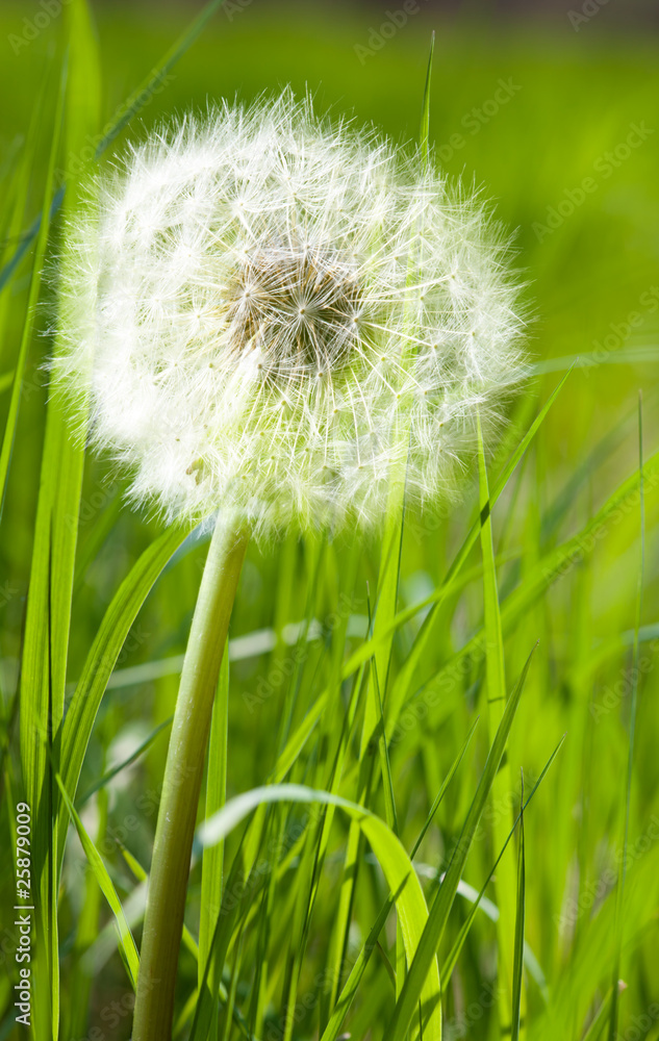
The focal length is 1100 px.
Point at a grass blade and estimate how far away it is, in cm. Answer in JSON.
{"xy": [107, 890], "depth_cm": 10.9}
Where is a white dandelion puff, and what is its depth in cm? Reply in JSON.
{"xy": [283, 320], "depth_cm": 11.0}
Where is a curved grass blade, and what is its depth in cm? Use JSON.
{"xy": [109, 657], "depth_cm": 11.0}
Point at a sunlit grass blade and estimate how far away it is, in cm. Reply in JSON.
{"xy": [495, 720], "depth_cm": 12.1}
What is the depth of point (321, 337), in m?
0.112
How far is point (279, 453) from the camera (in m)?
0.111
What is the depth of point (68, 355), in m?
0.127
